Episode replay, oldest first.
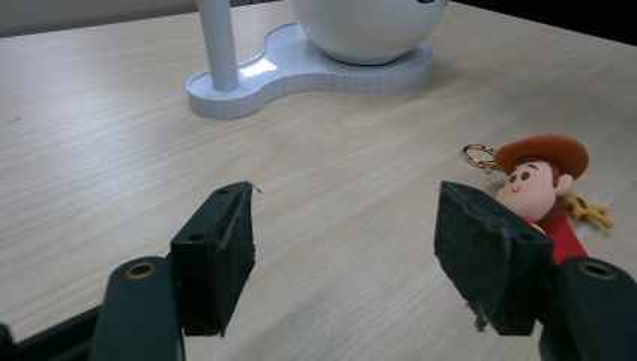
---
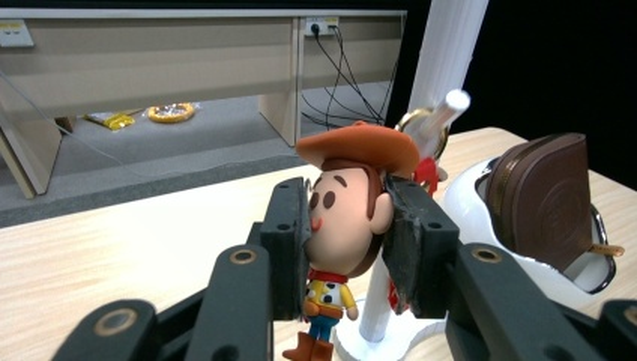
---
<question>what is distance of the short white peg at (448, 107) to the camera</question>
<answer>9.8 centimeters</answer>
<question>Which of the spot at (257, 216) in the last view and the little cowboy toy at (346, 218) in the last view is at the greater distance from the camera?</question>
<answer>the spot at (257, 216) in the last view</answer>
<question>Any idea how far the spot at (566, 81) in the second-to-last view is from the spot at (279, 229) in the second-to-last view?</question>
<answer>32.8 centimeters</answer>
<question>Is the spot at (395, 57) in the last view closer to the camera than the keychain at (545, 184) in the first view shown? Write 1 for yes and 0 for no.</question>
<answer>0</answer>
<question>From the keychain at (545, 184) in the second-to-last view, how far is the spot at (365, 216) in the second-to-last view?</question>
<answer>8.6 centimeters</answer>
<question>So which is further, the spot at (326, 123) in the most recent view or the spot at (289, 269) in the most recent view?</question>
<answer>the spot at (326, 123) in the most recent view</answer>
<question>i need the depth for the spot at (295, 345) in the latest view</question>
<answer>25.3 centimeters</answer>
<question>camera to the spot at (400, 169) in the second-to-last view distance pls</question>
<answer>20.2 centimeters</answer>
